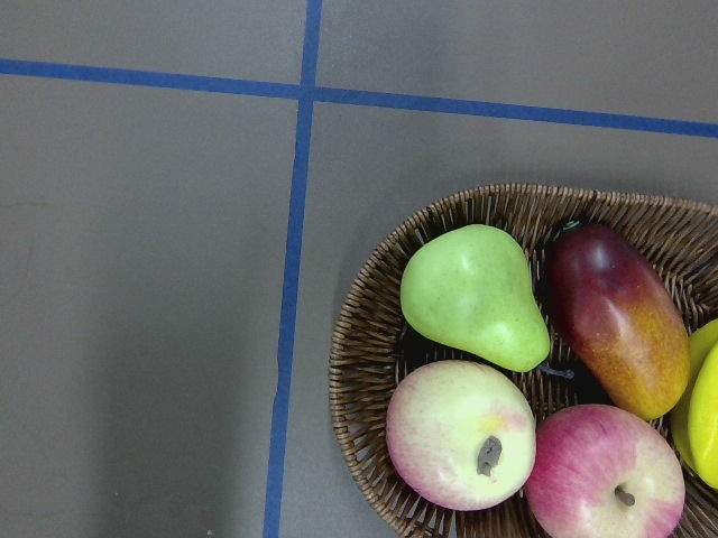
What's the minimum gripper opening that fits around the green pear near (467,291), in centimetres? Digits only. 7.0
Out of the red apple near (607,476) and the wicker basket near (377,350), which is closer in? red apple
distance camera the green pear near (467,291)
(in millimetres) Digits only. 277
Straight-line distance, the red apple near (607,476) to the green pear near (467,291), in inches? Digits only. 4.6
